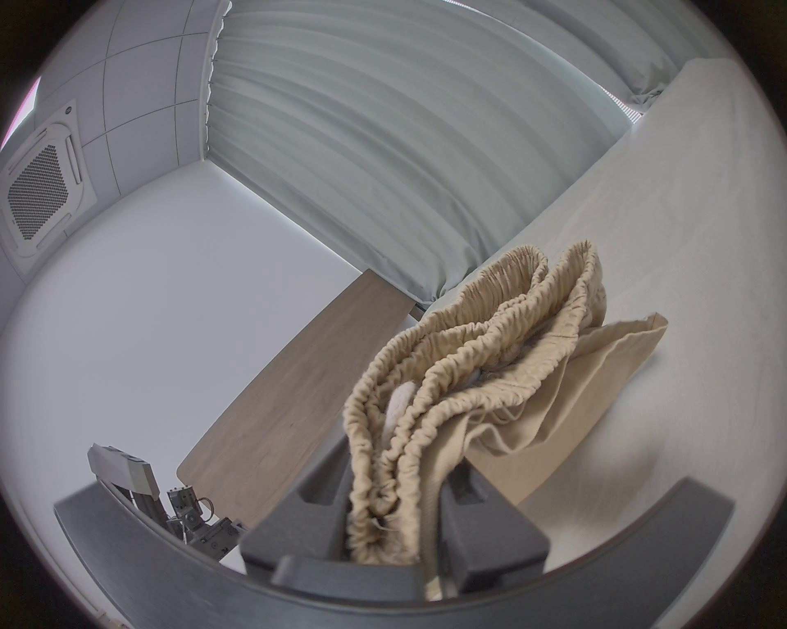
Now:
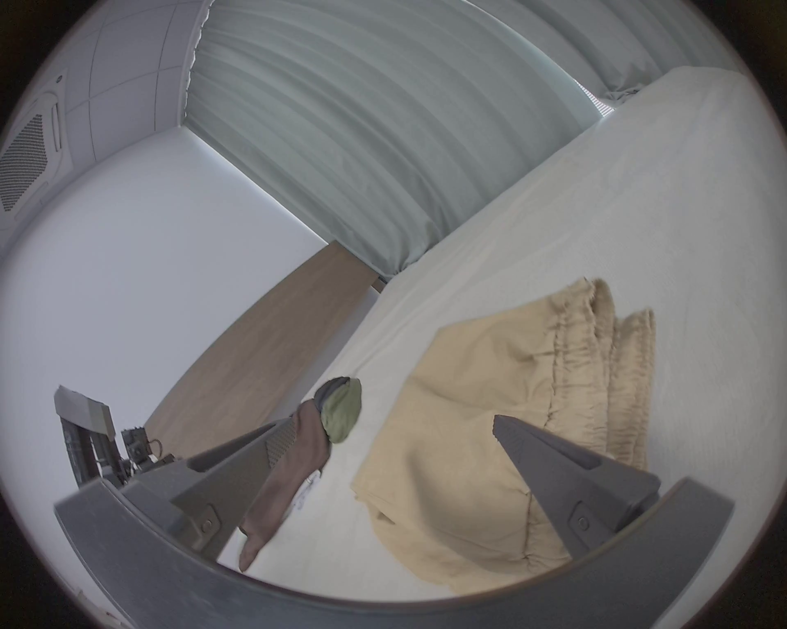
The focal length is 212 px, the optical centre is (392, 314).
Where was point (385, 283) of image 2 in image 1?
[424, 311]
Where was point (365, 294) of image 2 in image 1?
[403, 323]
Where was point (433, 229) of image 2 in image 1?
[471, 254]
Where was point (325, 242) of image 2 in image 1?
[359, 272]
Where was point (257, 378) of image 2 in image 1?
[299, 416]
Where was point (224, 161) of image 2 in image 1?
[251, 194]
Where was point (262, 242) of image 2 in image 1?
[296, 274]
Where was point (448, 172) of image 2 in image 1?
[483, 194]
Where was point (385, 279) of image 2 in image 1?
[423, 306]
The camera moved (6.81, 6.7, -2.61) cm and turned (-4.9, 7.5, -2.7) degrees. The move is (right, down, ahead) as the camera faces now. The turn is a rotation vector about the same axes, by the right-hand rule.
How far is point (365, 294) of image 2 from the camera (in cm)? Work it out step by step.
Same point in image 1: (403, 323)
Lens distortion: small
With the camera's turn undone = (403, 323) rotated by (4.9, -7.5, 2.7) degrees = (375, 305)
Disparity in y = 305 − 294 = 11 px
Pixels from centre = 305 − 314 = -9 px
Depth = (focal length × move down − pixels from centre × move ahead) / disparity = (212 × 6.7 − (-9) × (-2.61)) / 11 = (1420.4 − 23.49) / 11 = 1396.91 / 11 = 127.0 cm
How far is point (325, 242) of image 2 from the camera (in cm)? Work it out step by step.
Same point in image 1: (359, 272)
Lens distortion: small
With the camera's turn undone = (359, 272) rotated by (4.9, -7.5, 2.7) degrees = (331, 249)
Disparity in y = 249 − 242 = 7 px, too small to triangulate
Depth by eye ≈ 136.4 cm
